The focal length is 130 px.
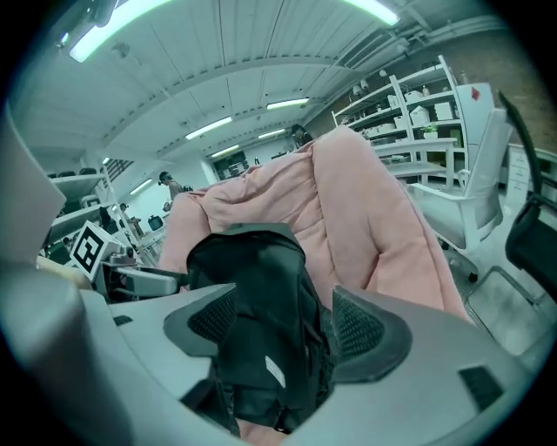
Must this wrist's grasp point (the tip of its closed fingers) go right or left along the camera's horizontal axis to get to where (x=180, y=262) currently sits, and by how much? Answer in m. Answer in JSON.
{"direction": "left", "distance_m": 0.282}

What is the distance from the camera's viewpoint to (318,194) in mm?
335

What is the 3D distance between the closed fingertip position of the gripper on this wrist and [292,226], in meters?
0.241

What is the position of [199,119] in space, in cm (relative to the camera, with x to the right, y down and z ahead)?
(-210.8, -269.1, 262.1)

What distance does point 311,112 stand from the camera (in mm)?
4356

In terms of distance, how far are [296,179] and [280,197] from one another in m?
0.062

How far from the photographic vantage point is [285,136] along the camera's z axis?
16.252ft

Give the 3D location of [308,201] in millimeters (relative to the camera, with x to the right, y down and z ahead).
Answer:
(74, -53, 334)

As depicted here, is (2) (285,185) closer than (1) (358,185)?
No

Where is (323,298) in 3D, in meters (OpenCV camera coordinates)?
(0.106, 0.186, 0.285)

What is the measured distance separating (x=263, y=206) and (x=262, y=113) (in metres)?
4.560

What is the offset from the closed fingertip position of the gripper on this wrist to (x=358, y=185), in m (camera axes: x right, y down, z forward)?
(0.156, -0.124, 0.118)

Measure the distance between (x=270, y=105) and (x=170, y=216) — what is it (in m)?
3.853

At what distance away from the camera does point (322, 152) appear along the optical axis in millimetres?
308

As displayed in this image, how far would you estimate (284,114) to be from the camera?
4.033m

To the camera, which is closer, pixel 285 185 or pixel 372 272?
pixel 372 272

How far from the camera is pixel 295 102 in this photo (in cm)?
292.3

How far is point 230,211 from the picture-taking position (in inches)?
14.49

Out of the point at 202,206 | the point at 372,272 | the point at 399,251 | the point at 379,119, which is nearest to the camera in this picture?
the point at 399,251

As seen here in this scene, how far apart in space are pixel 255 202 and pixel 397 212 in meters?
0.313

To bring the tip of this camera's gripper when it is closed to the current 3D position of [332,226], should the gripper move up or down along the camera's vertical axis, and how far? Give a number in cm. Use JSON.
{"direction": "up", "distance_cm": 4.4}

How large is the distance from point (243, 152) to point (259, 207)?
17.526ft

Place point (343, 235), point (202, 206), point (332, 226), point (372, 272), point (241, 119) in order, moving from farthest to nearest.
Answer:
1. point (241, 119)
2. point (202, 206)
3. point (332, 226)
4. point (343, 235)
5. point (372, 272)

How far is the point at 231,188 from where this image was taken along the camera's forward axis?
37.5cm

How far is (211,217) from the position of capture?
1.269 feet

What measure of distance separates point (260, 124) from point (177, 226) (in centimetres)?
533.5
